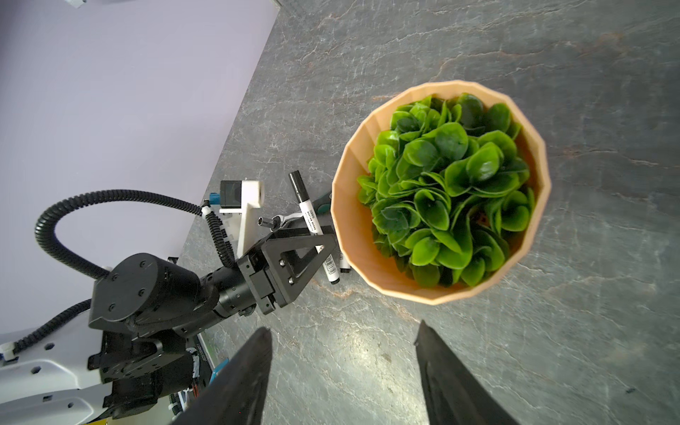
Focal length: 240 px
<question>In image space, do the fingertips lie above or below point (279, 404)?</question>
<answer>above</answer>
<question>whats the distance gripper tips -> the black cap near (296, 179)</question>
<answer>approx. 224 mm</answer>
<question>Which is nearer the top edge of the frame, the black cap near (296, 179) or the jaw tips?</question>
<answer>the black cap near (296, 179)</answer>
